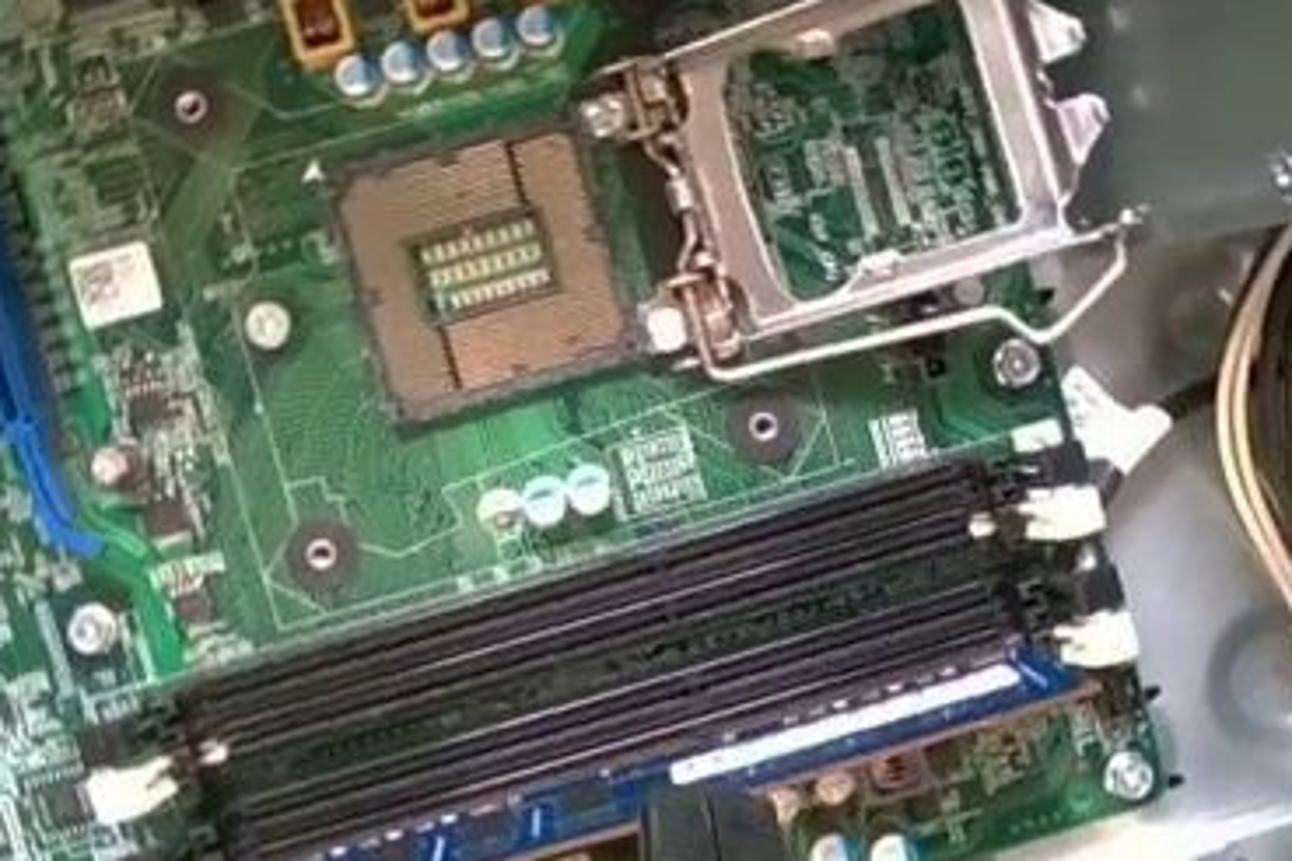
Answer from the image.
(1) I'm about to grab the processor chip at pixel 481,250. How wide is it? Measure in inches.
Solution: about 1.6 inches
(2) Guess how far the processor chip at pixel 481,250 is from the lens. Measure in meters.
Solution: about 0.223 meters
